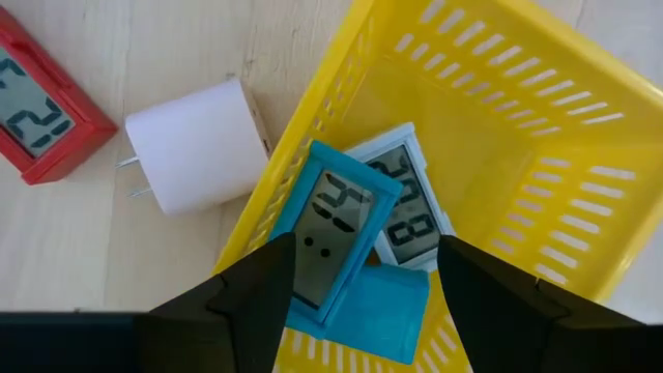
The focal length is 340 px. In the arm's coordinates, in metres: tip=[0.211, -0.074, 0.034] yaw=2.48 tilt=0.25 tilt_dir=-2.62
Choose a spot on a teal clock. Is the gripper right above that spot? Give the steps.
Teal clock: at (332, 233)
Going straight down, the gripper lands at: (362, 242)
Offset right in the picture ≈ -0.010 m
Offset up in the picture ≈ 0.003 m
Picture right, in the arm's axes = (cos(yaw), sin(yaw)) = (cos(2.48), sin(2.48)) = (-0.789, 0.614)
Picture up, in the arm's axes = (-sin(yaw), cos(yaw)) = (-0.614, -0.789)
Move = offset right * picture right + offset up * picture up = -0.010 * (-0.789, 0.614) + 0.003 * (-0.614, -0.789) = (0.006, -0.009) m
Goal = tip + move = (0.211, -0.074) + (0.006, -0.009) = (0.217, -0.083) m
Length of the move = sqrt(0.006^2 + (-0.009)^2) = 0.011 m
Lined up (within 0.02 m)? 0.011 < 0.02, so yes
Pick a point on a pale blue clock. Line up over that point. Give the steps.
Pale blue clock: at (408, 211)
Going straight down, the gripper lands at: (362, 242)
Offset right in the picture ≈ 0.023 m
Offset up in the picture ≈ 0.006 m
Picture right, in the arm's axes = (cos(yaw), sin(yaw)) = (cos(2.48), sin(2.48)) = (-0.789, 0.614)
Picture up, in the arm's axes = (-sin(yaw), cos(yaw)) = (-0.614, -0.789)
Move = offset right * picture right + offset up * picture up = 0.023 * (-0.789, 0.614) + 0.006 * (-0.614, -0.789) = (-0.022, 0.009) m
Goal = tip + move = (0.211, -0.074) + (-0.022, 0.009) = (0.189, -0.065) m
Length of the move = sqrt((-0.022)^2 + 0.009^2) = 0.024 m
Lined up already (within 0.02 m)? 0.024 >= 0.02, so no
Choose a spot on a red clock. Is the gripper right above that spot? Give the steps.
Red clock: at (42, 114)
Going straight down, the gripper lands at: (362, 242)
Offset right in the picture ≈ -0.117 m
Offset up in the picture ≈ 0.047 m
Picture right, in the arm's axes = (cos(yaw), sin(yaw)) = (cos(2.48), sin(2.48)) = (-0.789, 0.614)
Picture up, in the arm's axes = (-sin(yaw), cos(yaw)) = (-0.614, -0.789)
Move = offset right * picture right + offset up * picture up = -0.117 * (-0.789, 0.614) + 0.047 * (-0.614, -0.789) = (0.063, -0.109) m
Goal = tip + move = (0.211, -0.074) + (0.063, -0.109) = (0.274, -0.183) m
Length of the move = sqrt(0.063^2 + (-0.109)^2) = 0.126 m
Lined up (within 0.02 m)? 0.126 >= 0.02, so no
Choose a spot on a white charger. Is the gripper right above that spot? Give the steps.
White charger: at (197, 145)
Going straight down, the gripper lands at: (362, 242)
Offset right in the picture ≈ -0.056 m
Offset up in the picture ≈ 0.033 m
Picture right, in the arm's axes = (cos(yaw), sin(yaw)) = (cos(2.48), sin(2.48)) = (-0.789, 0.614)
Picture up, in the arm's axes = (-sin(yaw), cos(yaw)) = (-0.614, -0.789)
Move = offset right * picture right + offset up * picture up = -0.056 * (-0.789, 0.614) + 0.033 * (-0.614, -0.789) = (0.024, -0.060) m
Goal = tip + move = (0.211, -0.074) + (0.024, -0.060) = (0.235, -0.134) m
Length of the move = sqrt(0.024^2 + (-0.060)^2) = 0.065 m
Lined up (within 0.02 m)? 0.065 >= 0.02, so no
